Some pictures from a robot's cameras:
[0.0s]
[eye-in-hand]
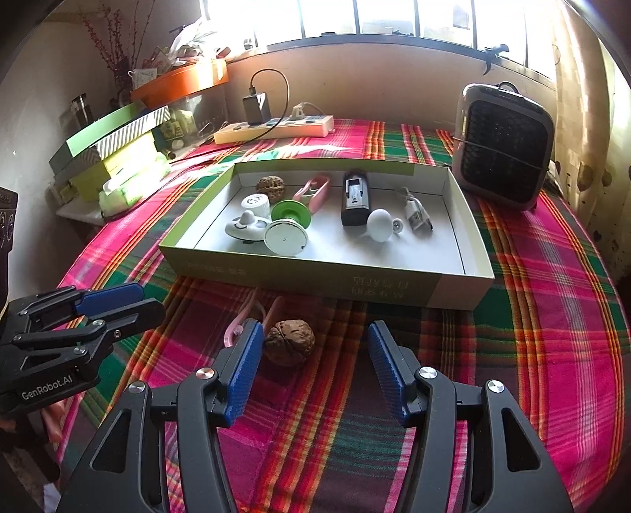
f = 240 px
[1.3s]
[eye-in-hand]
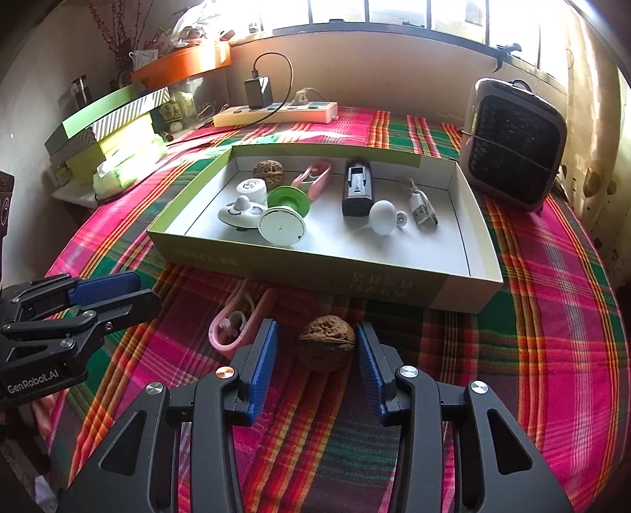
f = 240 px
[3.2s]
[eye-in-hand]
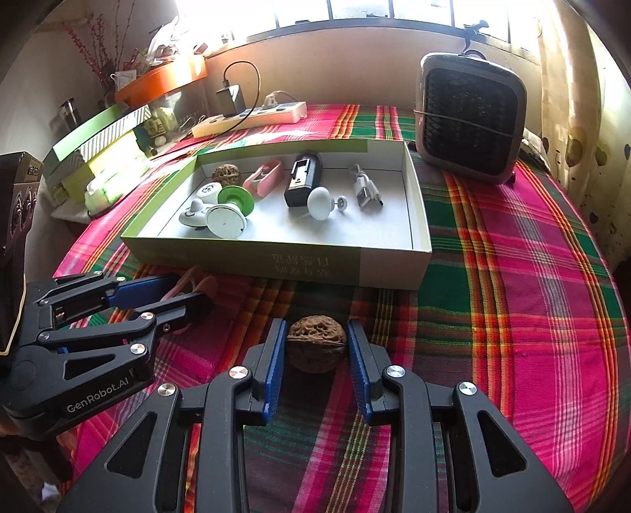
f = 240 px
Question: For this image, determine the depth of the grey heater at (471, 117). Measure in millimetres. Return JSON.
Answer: {"estimate_mm": 161}

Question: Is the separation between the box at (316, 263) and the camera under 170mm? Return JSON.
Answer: {"estimate": true}

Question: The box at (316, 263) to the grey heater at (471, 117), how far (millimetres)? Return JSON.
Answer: {"estimate_mm": 204}

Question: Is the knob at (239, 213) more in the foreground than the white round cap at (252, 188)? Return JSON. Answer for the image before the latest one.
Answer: {"estimate": true}

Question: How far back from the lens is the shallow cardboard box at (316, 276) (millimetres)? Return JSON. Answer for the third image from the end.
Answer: {"estimate_mm": 147}

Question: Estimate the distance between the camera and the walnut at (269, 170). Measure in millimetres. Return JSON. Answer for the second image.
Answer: {"estimate_mm": 215}

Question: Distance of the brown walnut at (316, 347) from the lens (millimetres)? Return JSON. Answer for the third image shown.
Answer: {"estimate_mm": 104}

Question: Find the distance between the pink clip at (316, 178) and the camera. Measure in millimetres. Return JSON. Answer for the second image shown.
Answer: {"estimate_mm": 215}

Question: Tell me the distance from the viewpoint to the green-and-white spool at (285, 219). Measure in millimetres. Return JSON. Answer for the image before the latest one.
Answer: {"estimate_mm": 160}

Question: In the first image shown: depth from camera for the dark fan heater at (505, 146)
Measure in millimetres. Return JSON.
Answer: {"estimate_mm": 169}

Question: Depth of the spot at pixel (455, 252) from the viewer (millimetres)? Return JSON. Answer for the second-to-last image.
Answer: {"estimate_mm": 165}

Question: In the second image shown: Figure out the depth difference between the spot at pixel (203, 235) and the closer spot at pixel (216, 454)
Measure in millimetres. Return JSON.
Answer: {"estimate_mm": 151}

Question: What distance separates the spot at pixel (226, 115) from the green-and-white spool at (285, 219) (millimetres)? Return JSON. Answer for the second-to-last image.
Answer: {"estimate_mm": 407}

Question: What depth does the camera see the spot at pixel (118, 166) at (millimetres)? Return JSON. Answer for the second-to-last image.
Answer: {"estimate_mm": 269}

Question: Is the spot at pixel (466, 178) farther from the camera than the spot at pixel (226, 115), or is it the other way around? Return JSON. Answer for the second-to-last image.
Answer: {"estimate": "spot at pixel (226, 115)"}

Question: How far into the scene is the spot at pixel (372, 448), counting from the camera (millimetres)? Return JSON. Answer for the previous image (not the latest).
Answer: {"estimate_mm": 92}

